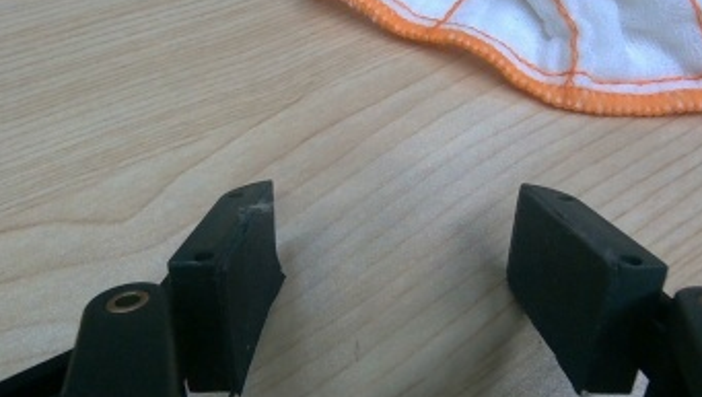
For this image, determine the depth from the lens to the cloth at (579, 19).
Somewhere near 0.141 m.
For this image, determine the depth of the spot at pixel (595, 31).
Somewhere near 0.139 m.
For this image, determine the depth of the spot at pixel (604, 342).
Somewhere near 0.069 m.
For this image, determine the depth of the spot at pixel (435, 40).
Somewhere near 0.142 m.
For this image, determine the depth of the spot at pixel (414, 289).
Somewhere near 0.106 m.
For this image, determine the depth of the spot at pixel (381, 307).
Somewhere near 0.104 m.
